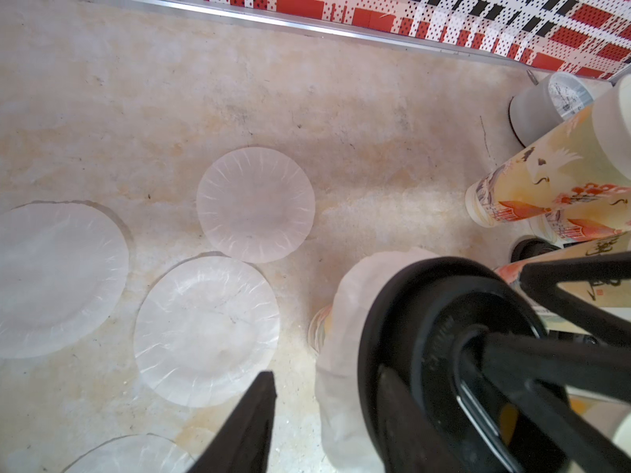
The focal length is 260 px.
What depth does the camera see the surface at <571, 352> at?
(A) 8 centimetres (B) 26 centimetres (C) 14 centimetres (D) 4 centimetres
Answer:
A
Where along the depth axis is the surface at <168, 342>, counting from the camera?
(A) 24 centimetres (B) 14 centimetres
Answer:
A
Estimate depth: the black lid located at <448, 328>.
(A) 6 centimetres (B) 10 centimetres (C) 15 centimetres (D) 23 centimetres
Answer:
B
